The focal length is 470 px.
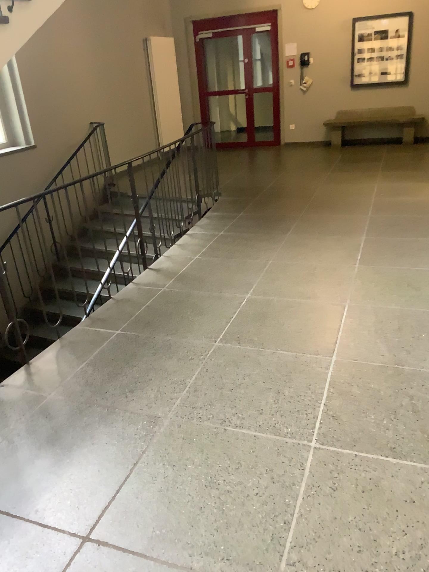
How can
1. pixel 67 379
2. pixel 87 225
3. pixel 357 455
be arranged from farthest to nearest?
pixel 87 225 → pixel 67 379 → pixel 357 455

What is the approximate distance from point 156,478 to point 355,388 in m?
1.05

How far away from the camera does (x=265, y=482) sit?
1.86 m

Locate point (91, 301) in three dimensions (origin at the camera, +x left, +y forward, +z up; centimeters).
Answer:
(85, 330, -15)

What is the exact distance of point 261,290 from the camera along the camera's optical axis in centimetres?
347

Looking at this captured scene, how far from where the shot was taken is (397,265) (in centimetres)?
366

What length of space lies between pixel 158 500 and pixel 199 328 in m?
1.34

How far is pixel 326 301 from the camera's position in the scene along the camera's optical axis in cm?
322

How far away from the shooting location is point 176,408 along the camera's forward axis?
2.32 meters

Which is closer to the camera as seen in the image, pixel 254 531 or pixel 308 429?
pixel 254 531

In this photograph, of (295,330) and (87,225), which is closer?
(295,330)

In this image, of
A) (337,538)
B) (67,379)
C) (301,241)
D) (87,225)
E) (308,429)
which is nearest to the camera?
(337,538)

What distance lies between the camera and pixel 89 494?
6.16ft

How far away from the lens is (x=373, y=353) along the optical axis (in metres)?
2.60

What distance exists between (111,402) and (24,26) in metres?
2.95

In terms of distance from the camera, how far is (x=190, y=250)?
437 cm

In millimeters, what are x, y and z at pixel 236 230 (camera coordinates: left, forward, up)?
(-236, 4793, 501)

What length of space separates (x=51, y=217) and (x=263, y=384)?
167 centimetres

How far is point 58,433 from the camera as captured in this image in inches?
87.3

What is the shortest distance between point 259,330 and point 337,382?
0.67 metres

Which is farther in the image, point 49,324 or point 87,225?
point 87,225

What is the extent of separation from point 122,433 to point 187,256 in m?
2.24

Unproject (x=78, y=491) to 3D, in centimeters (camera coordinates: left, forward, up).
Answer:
(54, 189, -84)
